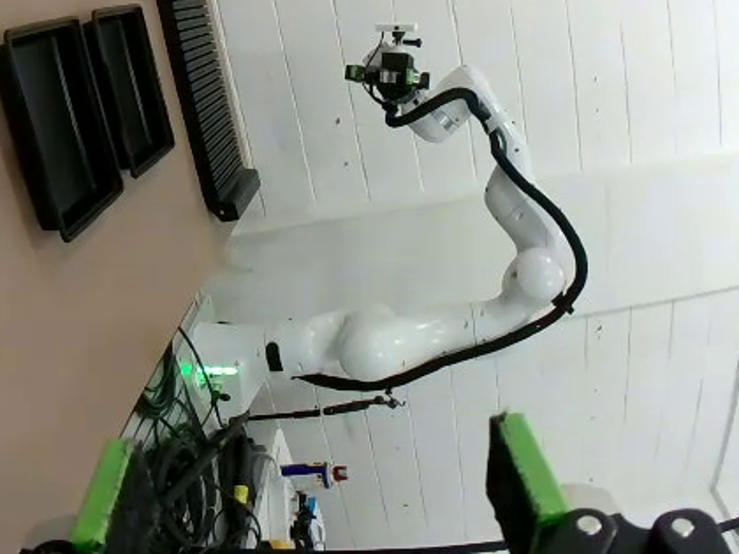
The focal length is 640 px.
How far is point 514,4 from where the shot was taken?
1904 mm

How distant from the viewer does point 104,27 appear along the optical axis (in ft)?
2.097

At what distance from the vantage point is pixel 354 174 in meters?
2.174

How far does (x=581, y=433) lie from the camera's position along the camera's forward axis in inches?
103.32

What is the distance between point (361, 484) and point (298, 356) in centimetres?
182.9

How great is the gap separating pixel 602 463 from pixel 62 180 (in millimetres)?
2728

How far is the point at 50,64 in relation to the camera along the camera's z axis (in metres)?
0.529

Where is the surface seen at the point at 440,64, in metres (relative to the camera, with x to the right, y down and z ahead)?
(0.239, -0.695, 1.997)

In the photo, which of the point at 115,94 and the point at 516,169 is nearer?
the point at 115,94

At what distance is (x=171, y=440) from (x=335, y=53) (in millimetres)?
1439

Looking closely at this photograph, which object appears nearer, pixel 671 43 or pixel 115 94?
pixel 115 94

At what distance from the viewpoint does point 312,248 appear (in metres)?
2.231

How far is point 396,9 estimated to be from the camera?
75.97 inches

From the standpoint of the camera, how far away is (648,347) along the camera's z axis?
7.933 feet

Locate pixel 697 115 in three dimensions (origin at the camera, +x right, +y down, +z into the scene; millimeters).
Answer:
(1182, -562, 2018)

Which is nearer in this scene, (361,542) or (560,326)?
(560,326)

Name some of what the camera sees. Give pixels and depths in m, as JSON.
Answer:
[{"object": "trays", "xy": [58, 127], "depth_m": 0.543}]

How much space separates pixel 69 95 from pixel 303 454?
7.751 ft
